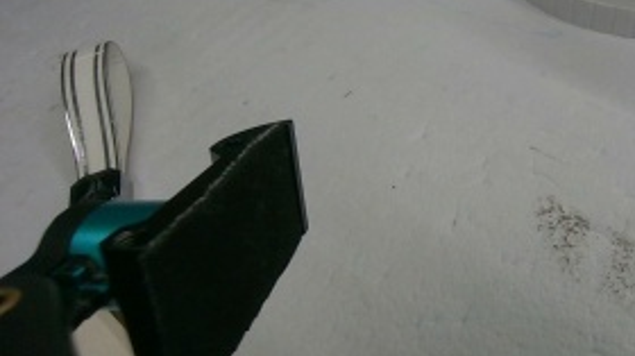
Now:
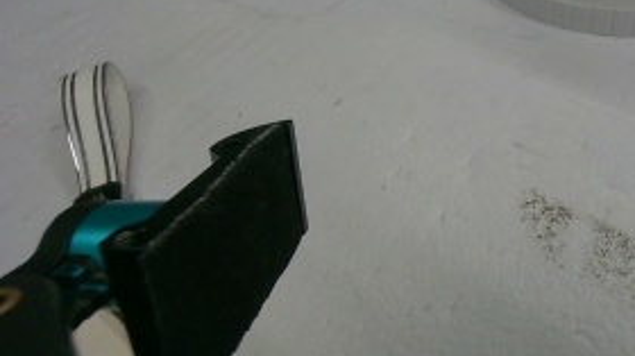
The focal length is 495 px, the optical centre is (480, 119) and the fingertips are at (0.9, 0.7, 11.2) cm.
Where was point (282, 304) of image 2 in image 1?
[286, 307]
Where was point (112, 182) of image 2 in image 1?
[111, 169]
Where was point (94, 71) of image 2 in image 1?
[95, 50]
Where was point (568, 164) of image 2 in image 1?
[586, 171]
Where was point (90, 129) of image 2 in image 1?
[90, 112]
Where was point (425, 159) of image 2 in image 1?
[437, 159]
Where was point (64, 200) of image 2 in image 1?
[60, 185]
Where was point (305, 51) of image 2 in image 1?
[314, 38]
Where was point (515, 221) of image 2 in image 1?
[531, 229]
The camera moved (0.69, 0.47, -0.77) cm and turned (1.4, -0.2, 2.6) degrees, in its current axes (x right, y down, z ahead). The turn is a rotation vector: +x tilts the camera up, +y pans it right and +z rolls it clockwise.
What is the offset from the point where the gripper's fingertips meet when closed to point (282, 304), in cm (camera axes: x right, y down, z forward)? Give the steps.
Same point in image 1: (286, 307)
Lens distortion: small
With the camera's turn undone = (286, 307) rotated by (-1.4, 0.2, -2.6) degrees = (295, 329)
Shift in y = 329 − 304 = 25 px
Pixels from centre = 329 − 119 = 210 px
Depth = (focal length × move down − pixels from centre × move ahead) / shift = (495 × 0.47 − 210 × (-0.77)) / 25 = (232.65 − (-161.7)) / 25 = 394.35 / 25 = 15.8 cm
Right of the camera = (x − centre x) × depth / focal length = (282 − 480) × 15.8 / 495 = -6.3 cm
Down from the camera = (y − centre y) × depth / focal length = (304 − 119) × 15.8 / 495 = 5.9 cm
Offset = (right, down, depth) − fingertips = (-6.3, 5.9, 15.8) − (0.9, 0.7, 11.2) = (-7.2, 5.2, 4.6) cm
Between the fingers? no
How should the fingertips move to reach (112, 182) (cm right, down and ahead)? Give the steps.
Same point in image 1: (111, 169)
Lens distortion: small
With the camera's turn undone = (111, 169) rotated by (-1.4, 0.2, -2.6) degrees = (115, 198)
Shift in y = 198 − 182 = 16 px
Pixels from centre = 198 − 119 = 79 px
Depth = (focal length × move down − pixels from centre × move ahead) / shift = (495 × 0.47 − 79 × (-0.77)) / 16 = (232.65 − (-60.83)) / 16 = 293.48 / 16 = 18.3 cm
Right of the camera = (x − centre x) × depth / focal length = (112 − 480) × 18.3 / 495 = -13.6 cm
Down from the camera = (y − centre y) × depth / focal length = (182 − 119) × 18.3 / 495 = 2.3 cm
Offset = (right, down, depth) − fingertips = (-13.6, 2.3, 18.3) − (0.9, 0.7, 11.2) = (-14.5, 1.6, 7.1) cm
Between the fingers? no
